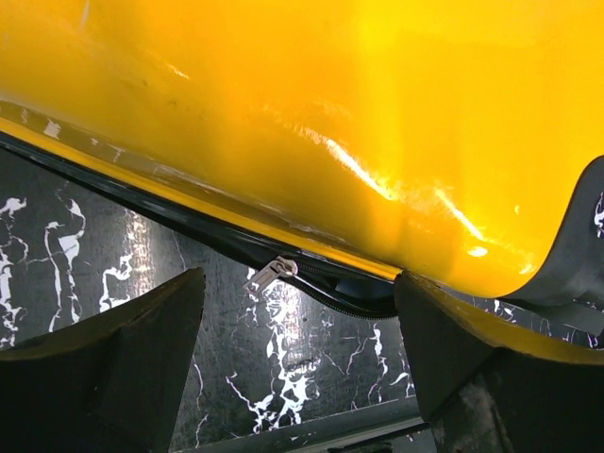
Tell me which of the spot at 277,301 and the spot at 586,420 sits nearer to the lens. the spot at 586,420
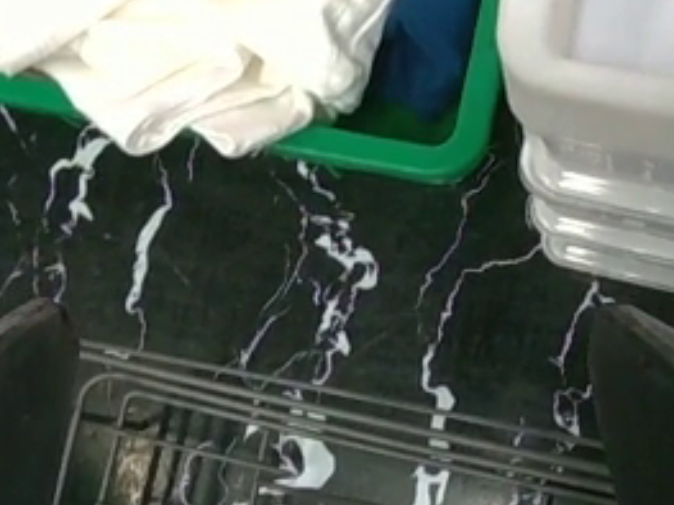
Tell me which of the spot at 483,460 and the spot at 21,383 sits nearer to the lens. the spot at 21,383
